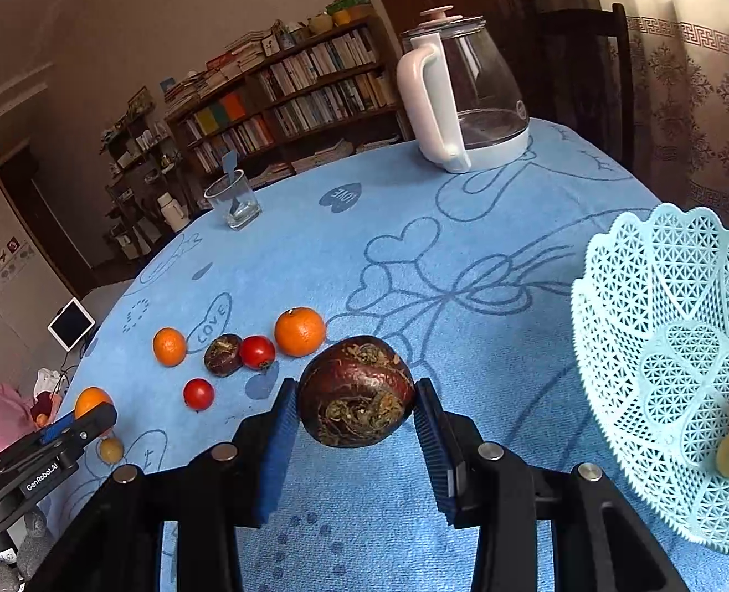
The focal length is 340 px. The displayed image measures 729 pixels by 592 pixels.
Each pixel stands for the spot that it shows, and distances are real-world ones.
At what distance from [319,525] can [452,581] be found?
8.1 centimetres

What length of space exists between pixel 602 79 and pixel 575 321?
118.4cm

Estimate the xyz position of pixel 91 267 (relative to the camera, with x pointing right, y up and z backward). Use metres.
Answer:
(-4.012, 0.442, -3.826)

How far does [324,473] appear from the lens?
7.26 inches

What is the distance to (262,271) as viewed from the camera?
377mm

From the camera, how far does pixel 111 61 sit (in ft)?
5.870

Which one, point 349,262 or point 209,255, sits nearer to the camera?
point 349,262

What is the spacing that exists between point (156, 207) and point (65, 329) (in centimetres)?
112.6

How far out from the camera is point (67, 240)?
138.08 inches

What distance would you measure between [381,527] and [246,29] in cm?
233.9

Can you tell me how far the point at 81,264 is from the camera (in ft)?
11.961

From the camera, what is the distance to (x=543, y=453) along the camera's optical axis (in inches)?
5.78

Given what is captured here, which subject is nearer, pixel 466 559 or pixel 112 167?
pixel 466 559

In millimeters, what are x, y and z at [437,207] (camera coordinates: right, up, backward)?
(75, 91, -338)

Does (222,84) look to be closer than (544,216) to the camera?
No

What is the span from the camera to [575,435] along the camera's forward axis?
0.146m

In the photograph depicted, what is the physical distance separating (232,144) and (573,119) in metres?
2.077

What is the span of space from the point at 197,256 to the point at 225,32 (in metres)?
2.029

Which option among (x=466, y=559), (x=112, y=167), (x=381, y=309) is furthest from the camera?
(x=112, y=167)

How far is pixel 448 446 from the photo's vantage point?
0.080 metres

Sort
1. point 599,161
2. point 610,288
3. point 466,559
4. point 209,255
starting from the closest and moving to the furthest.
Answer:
point 466,559
point 610,288
point 599,161
point 209,255

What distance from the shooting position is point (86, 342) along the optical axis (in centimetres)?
127.7

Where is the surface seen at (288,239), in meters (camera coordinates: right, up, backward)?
(-0.093, 0.070, -0.409)
